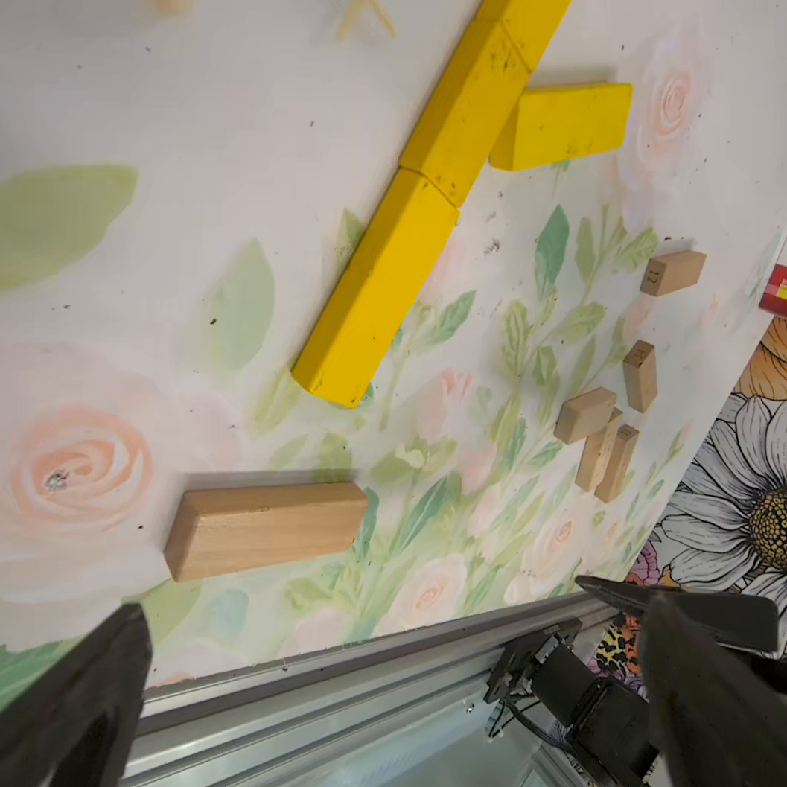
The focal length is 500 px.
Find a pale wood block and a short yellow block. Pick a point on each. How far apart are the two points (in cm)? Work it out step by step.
Pale wood block: at (240, 529), depth ~ 20.2 cm
Short yellow block: at (483, 80), depth ~ 19.0 cm
Difference across the image ~ 19.0 cm
Depth difference = 20.2 - 19.0 = 1.2 cm
Distance = sqrt(difference across the image**2 + depth difference**2) = sqrt(19.0**2 + 1.2**2) = 19.0 cm
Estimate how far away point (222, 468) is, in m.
0.202
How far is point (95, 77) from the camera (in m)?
0.127
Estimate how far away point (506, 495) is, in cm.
38.0
